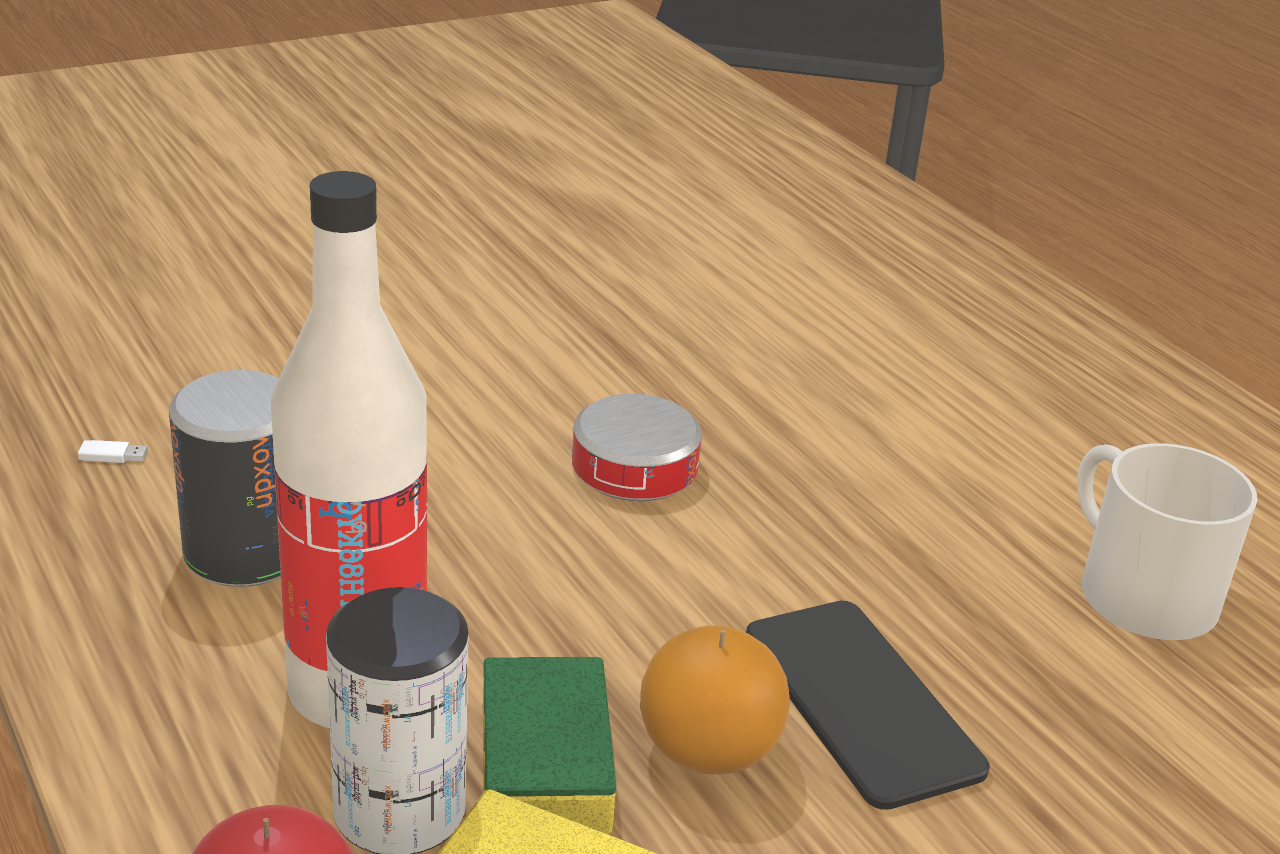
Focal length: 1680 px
camera proximity the plug @ x=111, y=451 vs the can @ x=398, y=719: The can
the point at x=581, y=765 depth: 84.0 centimeters
which farther the point at x=1104, y=467 vs the sponge @ x=550, y=736: The point at x=1104, y=467
closest to lens, the point at x=19, y=414 or the point at x=294, y=149: The point at x=19, y=414
